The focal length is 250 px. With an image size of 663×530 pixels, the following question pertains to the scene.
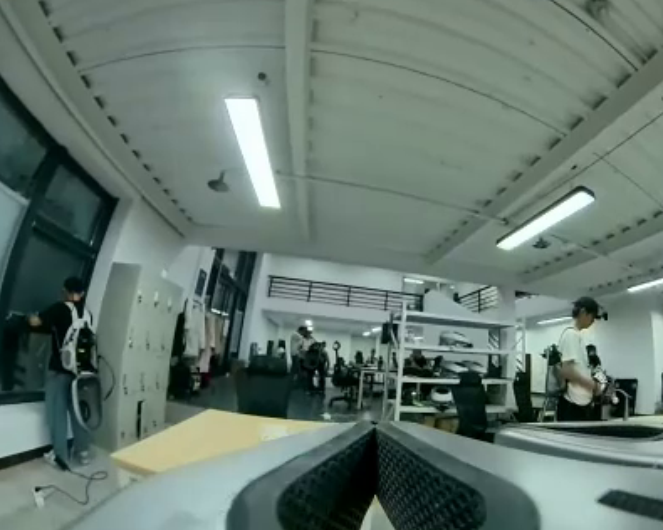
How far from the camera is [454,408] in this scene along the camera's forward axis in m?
2.570

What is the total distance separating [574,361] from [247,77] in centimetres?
298.3

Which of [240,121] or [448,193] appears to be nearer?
[240,121]

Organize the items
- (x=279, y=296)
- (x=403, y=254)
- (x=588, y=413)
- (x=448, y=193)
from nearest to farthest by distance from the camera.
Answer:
(x=588, y=413), (x=448, y=193), (x=403, y=254), (x=279, y=296)

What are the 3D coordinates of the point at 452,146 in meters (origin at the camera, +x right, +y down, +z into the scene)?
(0.900, -0.944, 1.768)

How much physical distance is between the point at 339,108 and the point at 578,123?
5.479ft

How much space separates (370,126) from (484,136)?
0.841 metres

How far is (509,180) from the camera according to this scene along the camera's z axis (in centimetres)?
190.4

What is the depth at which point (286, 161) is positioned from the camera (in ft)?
7.491

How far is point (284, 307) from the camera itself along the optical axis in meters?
5.199

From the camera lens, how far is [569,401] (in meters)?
1.193

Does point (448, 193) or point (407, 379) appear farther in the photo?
point (407, 379)

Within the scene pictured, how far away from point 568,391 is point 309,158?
281.0 cm

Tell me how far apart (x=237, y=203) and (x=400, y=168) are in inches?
77.36

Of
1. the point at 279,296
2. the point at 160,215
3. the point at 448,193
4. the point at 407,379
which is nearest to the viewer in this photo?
the point at 448,193

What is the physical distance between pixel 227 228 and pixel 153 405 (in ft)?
8.170

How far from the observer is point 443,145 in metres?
1.778

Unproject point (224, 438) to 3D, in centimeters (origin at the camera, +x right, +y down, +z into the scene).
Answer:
(-56.4, 83.8, 106.4)

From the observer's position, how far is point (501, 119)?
141.6 cm

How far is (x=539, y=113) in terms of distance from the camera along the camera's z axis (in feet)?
4.116

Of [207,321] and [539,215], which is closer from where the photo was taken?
[539,215]

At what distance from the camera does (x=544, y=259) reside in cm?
305.0

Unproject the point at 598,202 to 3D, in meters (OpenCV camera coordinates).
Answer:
(2.562, -0.733, 1.693)
